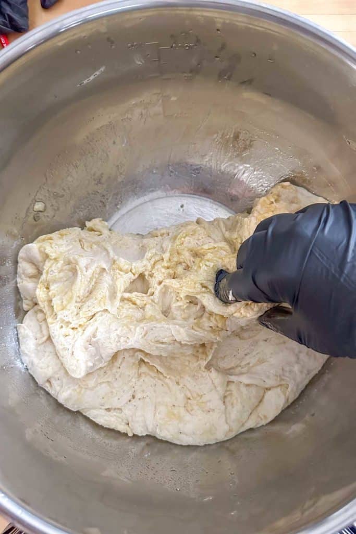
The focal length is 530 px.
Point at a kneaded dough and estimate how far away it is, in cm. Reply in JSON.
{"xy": [158, 328], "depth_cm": 41.4}
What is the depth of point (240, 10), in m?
0.369
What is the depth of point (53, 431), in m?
0.411
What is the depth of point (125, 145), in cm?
47.4
